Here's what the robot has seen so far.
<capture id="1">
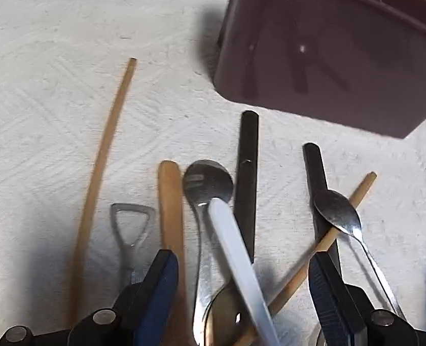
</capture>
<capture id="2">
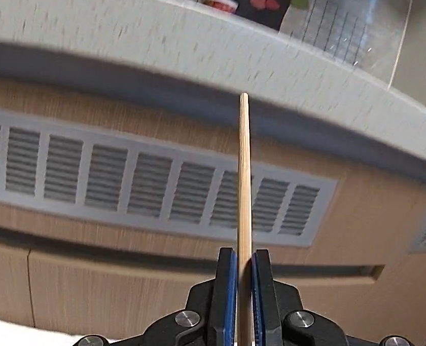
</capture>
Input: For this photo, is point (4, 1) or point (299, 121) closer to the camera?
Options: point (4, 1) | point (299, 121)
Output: point (4, 1)
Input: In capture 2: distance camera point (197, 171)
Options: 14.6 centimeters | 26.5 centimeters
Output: 26.5 centimeters
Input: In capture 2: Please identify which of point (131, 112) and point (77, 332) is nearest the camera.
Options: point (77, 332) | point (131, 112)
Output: point (131, 112)
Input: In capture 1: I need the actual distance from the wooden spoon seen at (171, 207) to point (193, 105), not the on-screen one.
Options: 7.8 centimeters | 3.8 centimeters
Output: 7.8 centimeters
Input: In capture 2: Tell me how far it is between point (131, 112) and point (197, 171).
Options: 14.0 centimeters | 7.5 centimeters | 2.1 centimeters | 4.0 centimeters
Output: 7.5 centimeters
